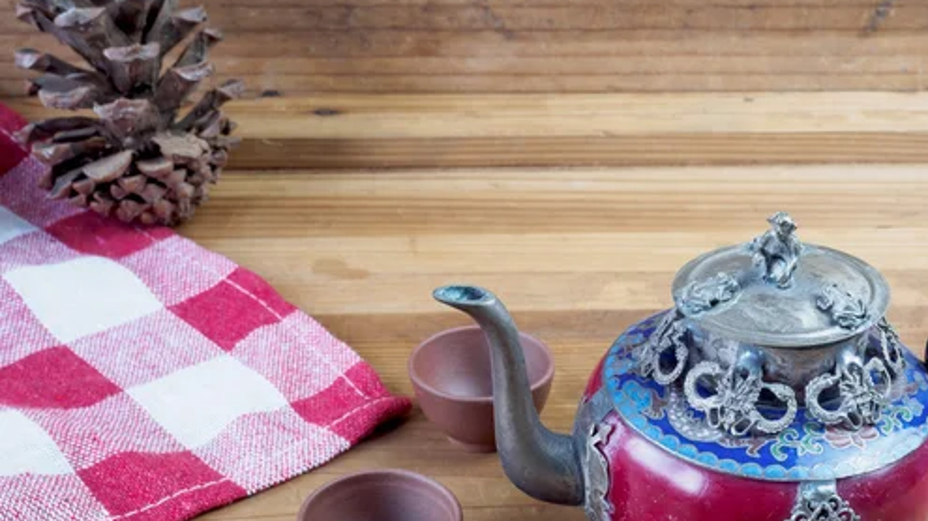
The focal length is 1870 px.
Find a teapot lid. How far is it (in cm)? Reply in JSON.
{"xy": [780, 291], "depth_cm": 49.6}
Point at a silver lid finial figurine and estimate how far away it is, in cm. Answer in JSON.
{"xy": [778, 250], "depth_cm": 49.8}
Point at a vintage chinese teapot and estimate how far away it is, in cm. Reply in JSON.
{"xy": [760, 433], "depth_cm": 48.9}
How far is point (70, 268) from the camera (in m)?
0.70
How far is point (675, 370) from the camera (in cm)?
50.1
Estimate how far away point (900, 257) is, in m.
0.73
